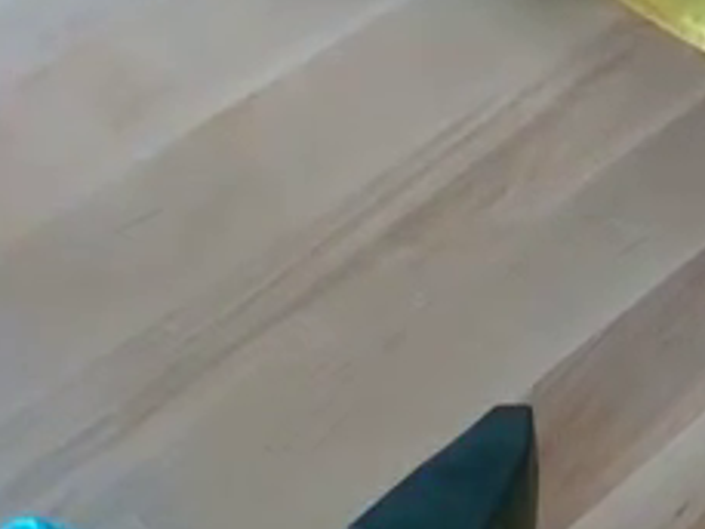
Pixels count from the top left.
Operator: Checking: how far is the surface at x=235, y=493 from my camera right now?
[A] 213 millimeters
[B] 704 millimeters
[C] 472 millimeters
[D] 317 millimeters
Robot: [D]
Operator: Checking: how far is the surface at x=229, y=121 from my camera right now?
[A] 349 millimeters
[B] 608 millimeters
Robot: [A]
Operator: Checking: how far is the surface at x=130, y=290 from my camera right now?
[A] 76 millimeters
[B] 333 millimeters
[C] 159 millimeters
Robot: [B]
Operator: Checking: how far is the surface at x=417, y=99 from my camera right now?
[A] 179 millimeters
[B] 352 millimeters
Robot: [B]
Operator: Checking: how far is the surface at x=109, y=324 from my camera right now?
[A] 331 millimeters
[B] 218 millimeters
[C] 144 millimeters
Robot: [A]
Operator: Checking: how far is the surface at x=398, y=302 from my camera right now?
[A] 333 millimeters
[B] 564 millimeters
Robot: [A]
